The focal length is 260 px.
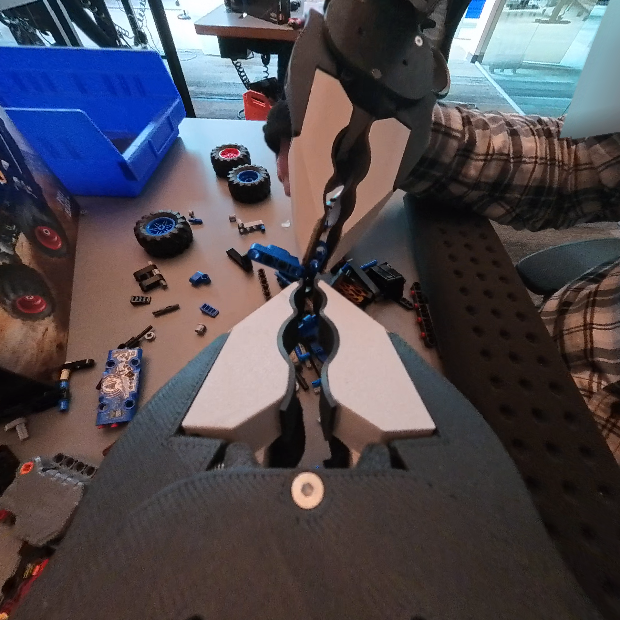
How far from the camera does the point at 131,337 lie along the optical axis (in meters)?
0.235

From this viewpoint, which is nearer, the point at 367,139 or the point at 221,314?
the point at 367,139

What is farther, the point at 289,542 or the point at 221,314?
the point at 221,314

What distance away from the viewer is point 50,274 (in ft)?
0.778

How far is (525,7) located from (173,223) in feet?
15.075

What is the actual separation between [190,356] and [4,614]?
0.159 meters

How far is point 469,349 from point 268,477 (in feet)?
0.690

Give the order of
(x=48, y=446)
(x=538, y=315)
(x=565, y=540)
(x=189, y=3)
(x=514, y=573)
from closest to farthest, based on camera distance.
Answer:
(x=514, y=573)
(x=565, y=540)
(x=48, y=446)
(x=538, y=315)
(x=189, y=3)

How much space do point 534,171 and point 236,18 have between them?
5.212 feet

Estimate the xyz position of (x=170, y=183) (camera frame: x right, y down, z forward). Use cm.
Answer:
(-19.8, -17.9, 36.9)

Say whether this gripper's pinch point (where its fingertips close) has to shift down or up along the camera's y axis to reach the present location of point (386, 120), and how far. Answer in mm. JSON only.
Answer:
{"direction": "up", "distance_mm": 95}

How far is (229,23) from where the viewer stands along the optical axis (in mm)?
1142

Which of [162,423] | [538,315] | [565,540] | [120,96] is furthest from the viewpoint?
[120,96]

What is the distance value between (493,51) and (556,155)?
4.265 meters

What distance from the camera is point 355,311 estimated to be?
10.6cm

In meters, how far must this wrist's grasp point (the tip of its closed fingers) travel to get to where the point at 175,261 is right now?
0.205

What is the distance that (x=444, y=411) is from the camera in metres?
0.068

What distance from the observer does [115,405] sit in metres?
0.192

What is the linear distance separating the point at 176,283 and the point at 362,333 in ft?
0.787

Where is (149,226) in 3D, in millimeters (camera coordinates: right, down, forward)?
(-176, -91, 285)

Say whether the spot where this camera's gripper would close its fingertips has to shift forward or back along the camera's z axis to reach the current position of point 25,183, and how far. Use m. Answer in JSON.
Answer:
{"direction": "forward", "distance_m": 0.092}

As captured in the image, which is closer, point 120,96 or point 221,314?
point 221,314

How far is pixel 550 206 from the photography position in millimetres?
298

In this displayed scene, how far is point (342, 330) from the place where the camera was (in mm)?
96

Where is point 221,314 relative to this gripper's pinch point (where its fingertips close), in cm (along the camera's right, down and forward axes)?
(-8.5, 2.0, 10.0)

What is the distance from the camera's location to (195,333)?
0.239 meters

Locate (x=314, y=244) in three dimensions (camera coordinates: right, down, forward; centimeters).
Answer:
(0.3, -3.5, 14.0)
